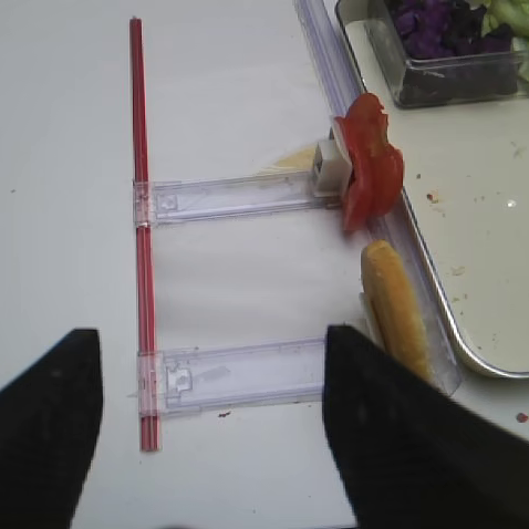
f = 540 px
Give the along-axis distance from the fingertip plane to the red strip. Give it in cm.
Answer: 23.8 cm
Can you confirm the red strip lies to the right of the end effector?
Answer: no
